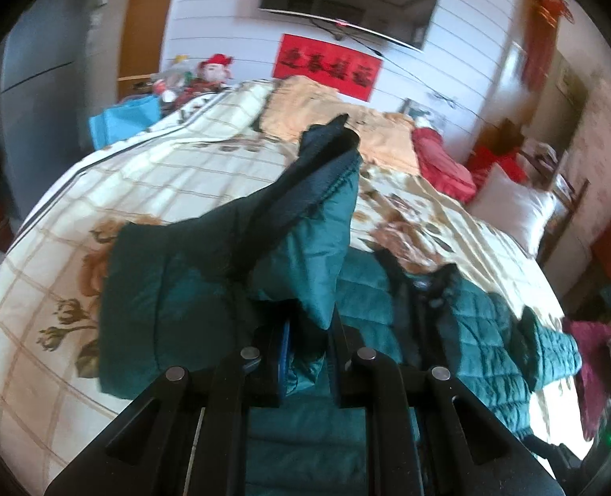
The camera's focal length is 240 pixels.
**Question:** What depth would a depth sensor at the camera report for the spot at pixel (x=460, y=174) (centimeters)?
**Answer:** The spot at pixel (x=460, y=174) sits about 87.7 cm away.

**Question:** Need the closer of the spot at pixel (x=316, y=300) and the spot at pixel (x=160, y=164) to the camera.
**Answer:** The spot at pixel (x=316, y=300) sits closer.

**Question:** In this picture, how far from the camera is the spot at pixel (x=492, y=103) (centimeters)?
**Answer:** Looks like 87.2 cm.

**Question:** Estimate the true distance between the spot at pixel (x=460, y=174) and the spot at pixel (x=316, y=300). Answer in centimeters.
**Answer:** About 108.4 cm, straight-line.

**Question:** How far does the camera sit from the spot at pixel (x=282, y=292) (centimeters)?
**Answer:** 9.7 cm.

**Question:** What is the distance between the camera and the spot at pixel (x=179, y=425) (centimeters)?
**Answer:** Looks like 4.8 cm.

